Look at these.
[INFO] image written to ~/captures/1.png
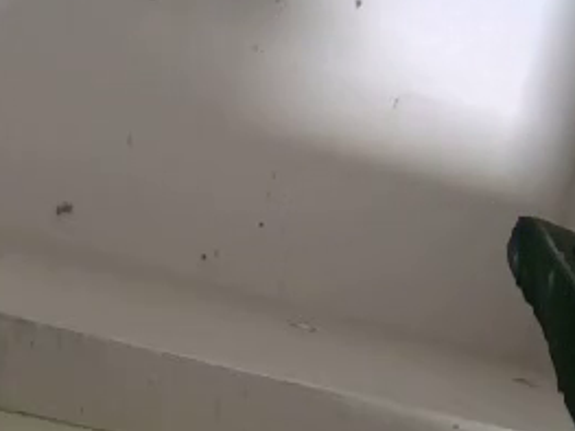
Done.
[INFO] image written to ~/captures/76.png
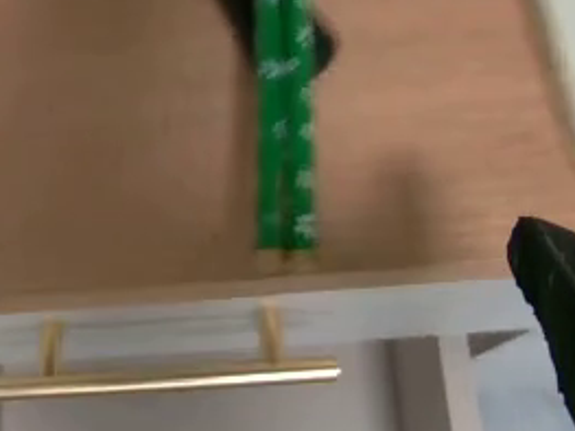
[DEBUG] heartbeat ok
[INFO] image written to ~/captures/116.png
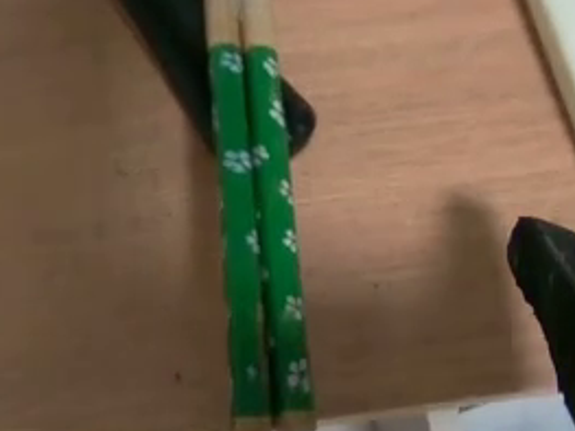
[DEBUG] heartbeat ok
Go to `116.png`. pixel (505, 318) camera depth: 15.7 centimeters
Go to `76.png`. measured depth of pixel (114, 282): 19.0 centimeters
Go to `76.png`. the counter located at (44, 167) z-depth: 19.8 centimeters
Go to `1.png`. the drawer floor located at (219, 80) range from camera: 27.7 centimeters
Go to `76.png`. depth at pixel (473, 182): 20.4 centimeters
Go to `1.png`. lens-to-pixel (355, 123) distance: 29.0 centimeters
